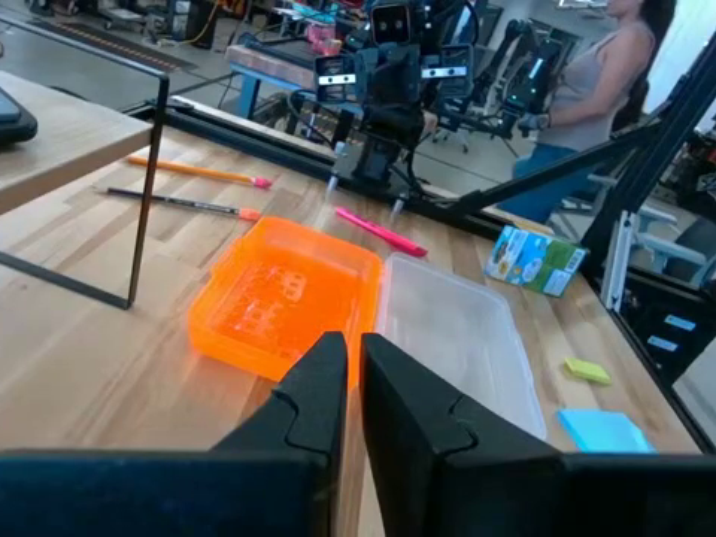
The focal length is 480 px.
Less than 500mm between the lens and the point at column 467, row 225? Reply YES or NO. NO
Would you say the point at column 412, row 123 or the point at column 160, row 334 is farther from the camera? the point at column 412, row 123
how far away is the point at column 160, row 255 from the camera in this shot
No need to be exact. 444mm
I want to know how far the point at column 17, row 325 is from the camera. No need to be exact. 313mm
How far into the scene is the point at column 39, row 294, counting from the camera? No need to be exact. 344mm
